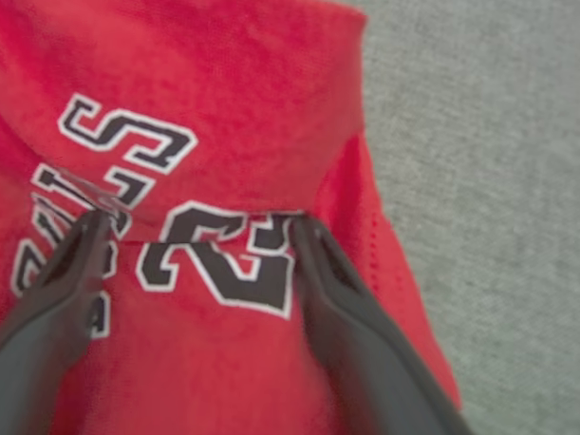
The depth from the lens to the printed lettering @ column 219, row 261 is 9 cm.
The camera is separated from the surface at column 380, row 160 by 11 cm.
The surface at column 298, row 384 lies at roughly 9 cm from the camera.
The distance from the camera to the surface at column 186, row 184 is 9 cm.
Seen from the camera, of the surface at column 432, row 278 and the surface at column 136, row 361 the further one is the surface at column 432, row 278.
